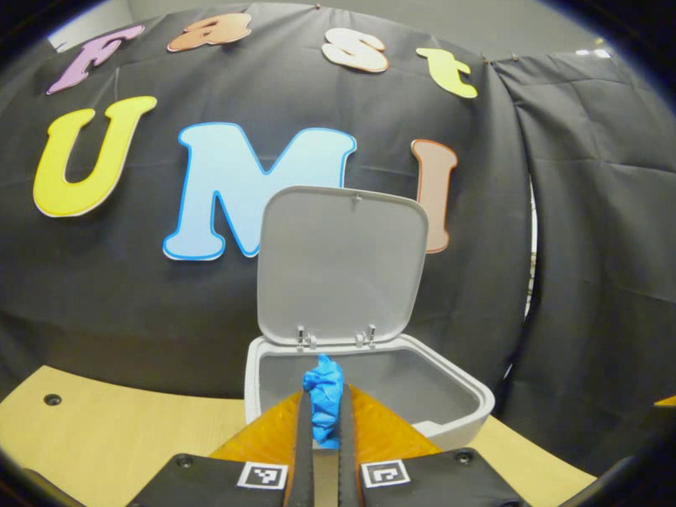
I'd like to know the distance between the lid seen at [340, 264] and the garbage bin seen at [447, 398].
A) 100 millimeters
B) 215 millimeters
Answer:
B
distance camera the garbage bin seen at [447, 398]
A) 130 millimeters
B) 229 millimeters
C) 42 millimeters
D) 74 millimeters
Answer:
B
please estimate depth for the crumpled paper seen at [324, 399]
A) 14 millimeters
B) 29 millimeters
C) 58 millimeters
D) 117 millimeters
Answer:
D
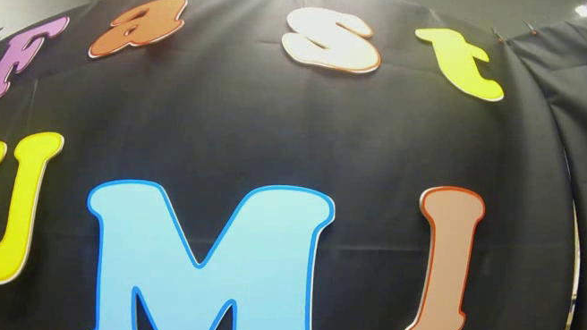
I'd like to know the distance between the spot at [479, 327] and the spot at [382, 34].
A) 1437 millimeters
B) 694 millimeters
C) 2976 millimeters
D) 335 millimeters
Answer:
B
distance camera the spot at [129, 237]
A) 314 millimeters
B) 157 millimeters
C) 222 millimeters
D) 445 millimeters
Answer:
A
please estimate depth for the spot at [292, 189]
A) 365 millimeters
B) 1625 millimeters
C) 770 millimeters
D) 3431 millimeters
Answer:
A
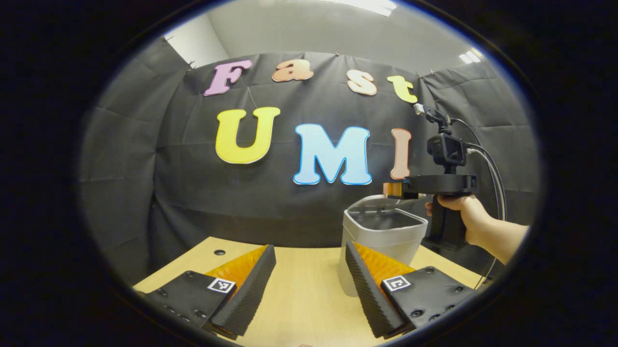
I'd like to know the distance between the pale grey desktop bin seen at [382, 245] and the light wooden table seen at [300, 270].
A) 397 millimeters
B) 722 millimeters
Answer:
A
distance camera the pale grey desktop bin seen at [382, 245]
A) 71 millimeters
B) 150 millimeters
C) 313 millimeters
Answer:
C
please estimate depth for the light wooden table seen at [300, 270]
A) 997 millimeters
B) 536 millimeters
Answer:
B
